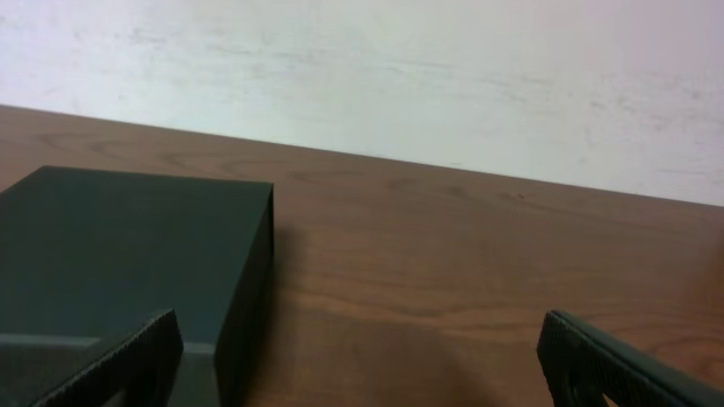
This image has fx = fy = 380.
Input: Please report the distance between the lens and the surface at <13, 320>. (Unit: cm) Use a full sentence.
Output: The surface at <13, 320> has a depth from the camera of 19.0 centimetres.
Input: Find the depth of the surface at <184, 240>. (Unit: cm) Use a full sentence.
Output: The surface at <184, 240> sits 26.0 centimetres from the camera.
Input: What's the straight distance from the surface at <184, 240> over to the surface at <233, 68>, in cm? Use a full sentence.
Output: The surface at <184, 240> and the surface at <233, 68> are 39.6 centimetres apart.
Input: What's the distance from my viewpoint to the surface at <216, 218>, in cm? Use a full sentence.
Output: Looking through the camera, the surface at <216, 218> is about 28.6 centimetres away.
